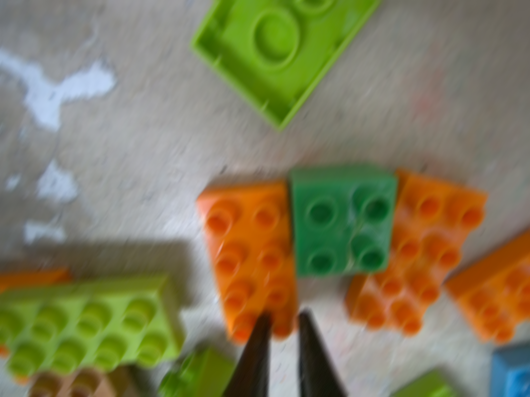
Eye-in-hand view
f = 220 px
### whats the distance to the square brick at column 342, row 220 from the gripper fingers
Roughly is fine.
2 inches.

